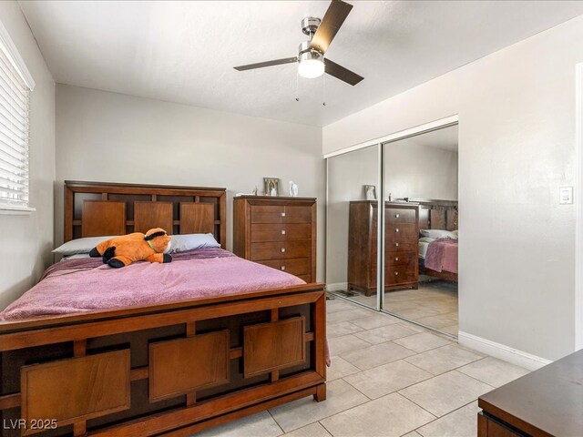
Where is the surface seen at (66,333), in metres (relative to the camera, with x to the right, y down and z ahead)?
(-0.94, 0.48, 1.26)

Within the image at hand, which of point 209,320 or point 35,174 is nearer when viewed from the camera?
point 209,320

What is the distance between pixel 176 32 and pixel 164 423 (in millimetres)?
2515

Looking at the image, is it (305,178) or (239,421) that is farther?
(305,178)

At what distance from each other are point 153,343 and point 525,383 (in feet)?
4.70

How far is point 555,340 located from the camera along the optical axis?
84.3 inches

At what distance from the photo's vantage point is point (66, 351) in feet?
4.26

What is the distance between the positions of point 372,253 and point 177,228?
96.7 inches

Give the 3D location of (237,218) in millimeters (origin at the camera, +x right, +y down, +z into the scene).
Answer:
(-698, 6, 3900)

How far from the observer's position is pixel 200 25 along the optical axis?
217 centimetres

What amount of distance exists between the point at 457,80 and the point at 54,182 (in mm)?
4103

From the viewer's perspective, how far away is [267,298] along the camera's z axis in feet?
5.66

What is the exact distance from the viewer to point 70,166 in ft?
10.6

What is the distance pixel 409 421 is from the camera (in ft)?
5.56

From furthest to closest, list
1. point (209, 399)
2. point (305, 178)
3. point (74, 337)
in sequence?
point (305, 178)
point (209, 399)
point (74, 337)

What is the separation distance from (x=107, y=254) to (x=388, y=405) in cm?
234

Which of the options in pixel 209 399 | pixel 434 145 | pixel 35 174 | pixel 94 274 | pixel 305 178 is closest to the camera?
pixel 209 399

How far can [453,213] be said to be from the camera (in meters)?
2.92

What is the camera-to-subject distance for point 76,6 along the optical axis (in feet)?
6.59

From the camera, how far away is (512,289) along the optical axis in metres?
2.40

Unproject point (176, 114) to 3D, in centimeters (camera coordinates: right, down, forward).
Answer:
(-142, -129, 374)

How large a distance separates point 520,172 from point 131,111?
391 cm

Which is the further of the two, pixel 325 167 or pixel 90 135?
pixel 325 167
